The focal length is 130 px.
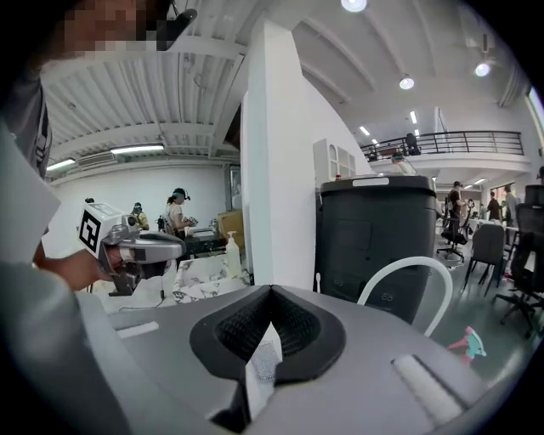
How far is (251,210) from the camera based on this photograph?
2.017 ft

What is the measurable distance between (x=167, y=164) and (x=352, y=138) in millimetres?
4788

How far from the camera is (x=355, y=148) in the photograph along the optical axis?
8.238ft

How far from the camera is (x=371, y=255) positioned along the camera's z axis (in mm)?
445

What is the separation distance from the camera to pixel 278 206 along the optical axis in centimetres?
47.2

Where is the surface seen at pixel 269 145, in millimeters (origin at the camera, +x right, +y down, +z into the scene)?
(-11, -274, 429)

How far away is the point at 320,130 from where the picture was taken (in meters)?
1.736

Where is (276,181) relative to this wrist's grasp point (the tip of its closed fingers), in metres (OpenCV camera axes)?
(0.024, -0.197, 0.353)

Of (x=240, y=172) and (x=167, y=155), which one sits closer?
(x=240, y=172)

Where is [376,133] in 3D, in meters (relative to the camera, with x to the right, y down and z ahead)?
(4.341, -3.627, 3.863)

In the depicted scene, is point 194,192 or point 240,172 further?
point 194,192

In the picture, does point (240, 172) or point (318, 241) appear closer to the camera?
point (318, 241)

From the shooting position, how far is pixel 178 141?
7.973 feet

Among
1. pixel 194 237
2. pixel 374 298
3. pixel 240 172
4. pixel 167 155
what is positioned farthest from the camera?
pixel 167 155

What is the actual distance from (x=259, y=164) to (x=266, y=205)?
0.172m

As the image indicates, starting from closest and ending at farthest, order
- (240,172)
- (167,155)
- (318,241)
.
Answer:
(318,241) < (240,172) < (167,155)

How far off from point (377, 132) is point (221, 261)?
6.819 metres

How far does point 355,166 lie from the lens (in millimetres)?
2306

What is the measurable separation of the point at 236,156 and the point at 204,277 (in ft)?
11.061

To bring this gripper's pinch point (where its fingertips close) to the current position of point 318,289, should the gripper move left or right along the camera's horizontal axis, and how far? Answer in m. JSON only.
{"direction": "right", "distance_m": 0.200}

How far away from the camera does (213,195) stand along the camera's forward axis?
357.9 cm

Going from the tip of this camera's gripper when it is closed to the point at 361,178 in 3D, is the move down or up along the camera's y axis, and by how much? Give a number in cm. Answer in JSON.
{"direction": "up", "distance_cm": 20.9}

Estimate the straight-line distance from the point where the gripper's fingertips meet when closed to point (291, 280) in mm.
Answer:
496

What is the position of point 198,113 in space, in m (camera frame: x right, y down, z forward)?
(-1.326, -1.934, 1.722)

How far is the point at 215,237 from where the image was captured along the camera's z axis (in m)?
1.596

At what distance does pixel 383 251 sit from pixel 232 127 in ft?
9.344
